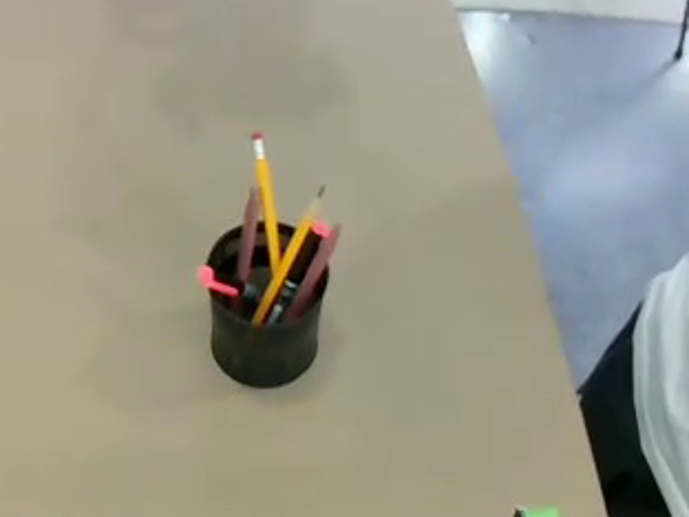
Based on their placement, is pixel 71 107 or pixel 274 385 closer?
pixel 274 385

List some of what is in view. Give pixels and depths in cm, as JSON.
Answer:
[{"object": "holder", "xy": [268, 332], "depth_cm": 52.3}]

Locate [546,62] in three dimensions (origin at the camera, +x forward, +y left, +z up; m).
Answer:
(2.254, -0.592, 0.573)

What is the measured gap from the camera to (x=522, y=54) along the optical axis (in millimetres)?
2266

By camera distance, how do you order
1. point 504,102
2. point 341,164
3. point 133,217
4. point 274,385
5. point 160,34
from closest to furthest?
point 274,385, point 133,217, point 341,164, point 160,34, point 504,102

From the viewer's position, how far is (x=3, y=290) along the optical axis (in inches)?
24.04

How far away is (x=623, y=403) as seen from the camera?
0.785 m

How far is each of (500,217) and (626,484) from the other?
0.315 m

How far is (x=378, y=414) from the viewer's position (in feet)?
1.929

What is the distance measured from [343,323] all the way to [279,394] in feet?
0.260

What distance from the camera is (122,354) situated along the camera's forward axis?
591mm

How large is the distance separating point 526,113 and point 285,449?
1737 millimetres

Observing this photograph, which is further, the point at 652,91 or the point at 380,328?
the point at 652,91

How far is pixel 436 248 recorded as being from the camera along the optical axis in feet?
2.223

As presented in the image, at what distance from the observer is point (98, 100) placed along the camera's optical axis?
0.734 metres

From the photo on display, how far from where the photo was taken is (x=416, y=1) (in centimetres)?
86.3

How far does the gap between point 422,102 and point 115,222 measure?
31.6cm

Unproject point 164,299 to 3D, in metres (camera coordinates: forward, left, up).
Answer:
(0.623, 0.142, -0.032)
